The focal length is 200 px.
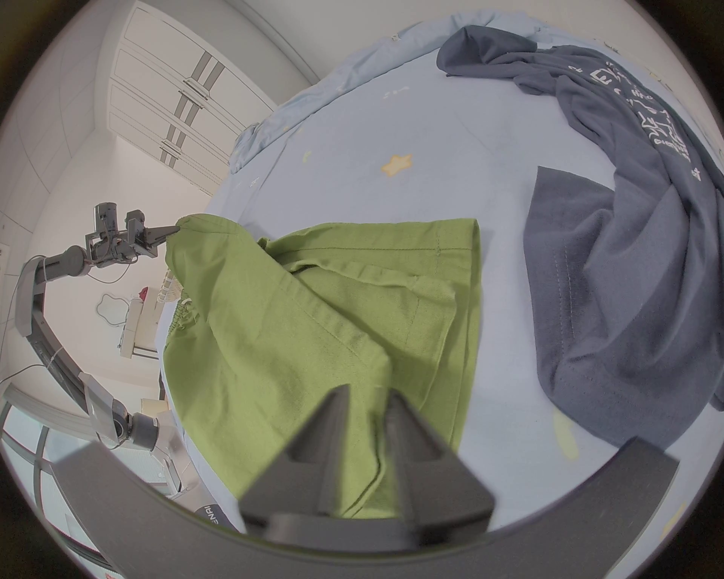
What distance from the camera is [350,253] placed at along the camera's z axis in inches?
5.60

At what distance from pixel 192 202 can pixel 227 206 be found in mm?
2273

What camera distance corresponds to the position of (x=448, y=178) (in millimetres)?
135

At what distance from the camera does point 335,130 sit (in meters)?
0.29

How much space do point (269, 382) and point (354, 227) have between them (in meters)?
0.13

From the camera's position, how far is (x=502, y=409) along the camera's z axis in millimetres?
73

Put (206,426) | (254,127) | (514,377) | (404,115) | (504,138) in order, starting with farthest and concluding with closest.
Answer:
1. (254,127)
2. (404,115)
3. (206,426)
4. (504,138)
5. (514,377)

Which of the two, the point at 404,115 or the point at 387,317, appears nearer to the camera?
the point at 387,317

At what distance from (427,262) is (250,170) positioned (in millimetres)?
736

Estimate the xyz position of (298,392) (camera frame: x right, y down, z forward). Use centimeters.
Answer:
(-4.1, 6.6, 11.4)

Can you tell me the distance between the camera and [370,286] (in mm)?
118

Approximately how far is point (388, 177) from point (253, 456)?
27.7 centimetres

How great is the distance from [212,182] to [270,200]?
2069mm

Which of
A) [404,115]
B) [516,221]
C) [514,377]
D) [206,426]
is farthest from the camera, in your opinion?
[404,115]

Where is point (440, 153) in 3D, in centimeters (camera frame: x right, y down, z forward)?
(7.2, -12.5, 15.0)

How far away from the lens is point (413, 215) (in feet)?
0.46

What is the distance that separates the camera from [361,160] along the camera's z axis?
20.7cm

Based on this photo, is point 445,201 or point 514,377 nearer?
point 514,377

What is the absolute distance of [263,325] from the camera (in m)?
0.15

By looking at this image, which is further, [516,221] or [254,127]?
[254,127]

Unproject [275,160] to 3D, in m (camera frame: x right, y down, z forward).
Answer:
(-0.224, -0.333, 0.422)

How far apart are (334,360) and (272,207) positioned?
287 millimetres

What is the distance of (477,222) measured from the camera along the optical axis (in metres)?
0.10
